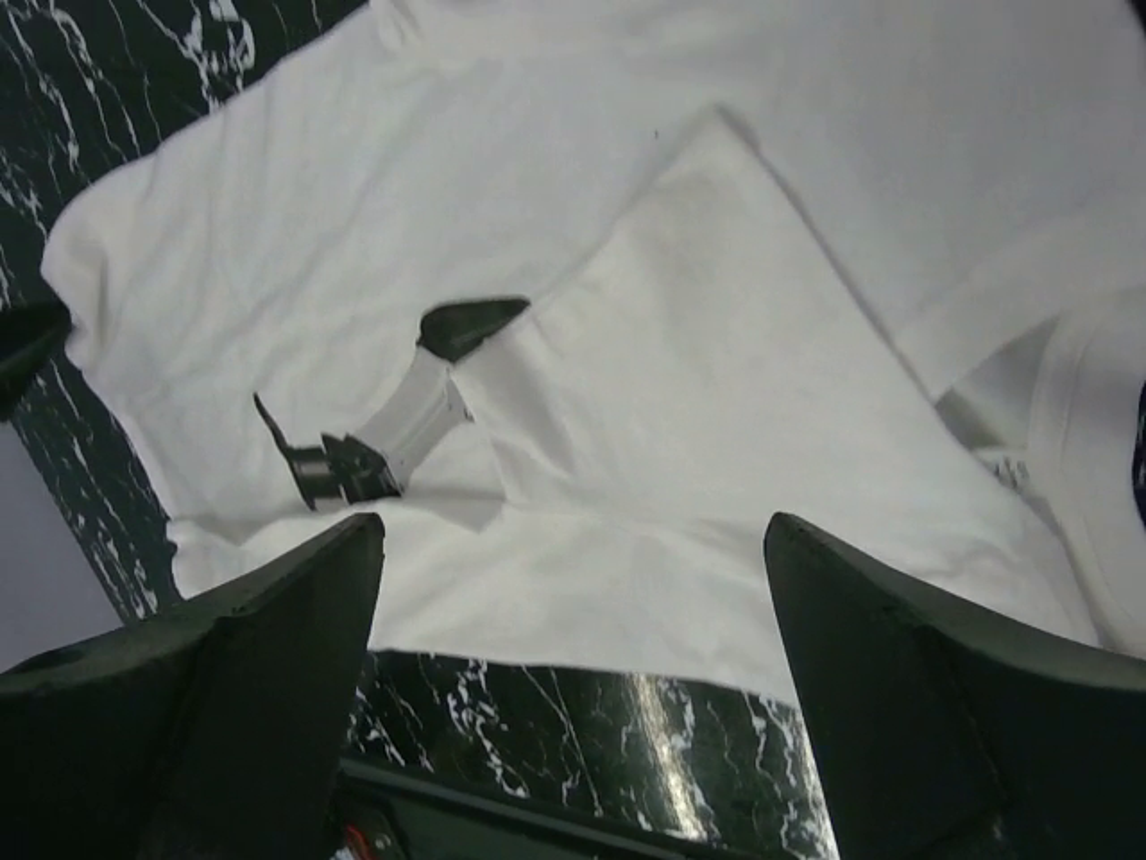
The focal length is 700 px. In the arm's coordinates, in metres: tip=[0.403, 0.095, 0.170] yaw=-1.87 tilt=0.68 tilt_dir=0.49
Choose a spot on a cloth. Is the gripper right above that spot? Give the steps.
Cloth: at (448, 151)
Going straight down, the gripper lands at: (777, 346)
Gap right in the image ≈ -0.154 m
Gap up in the image ≈ 0.071 m
Image right, in the arm's axes = (cos(yaw), sin(yaw)) = (cos(-1.87), sin(-1.87)) = (-0.295, -0.956)
Image up, in the arm's axes = (-sin(yaw), cos(yaw)) = (0.956, -0.295)
Move = gap right * image right + gap up * image up = -0.154 * (-0.295, -0.956) + 0.071 * (0.956, -0.295) = (0.113, 0.126) m
New position = tip + move = (0.403, 0.095) + (0.113, 0.126) = (0.516, 0.221) m
Distance to move = sqrt(0.113^2 + 0.126^2) = 0.169 m
Lined up (within 0.02 m)? 0.169 >= 0.02, so no
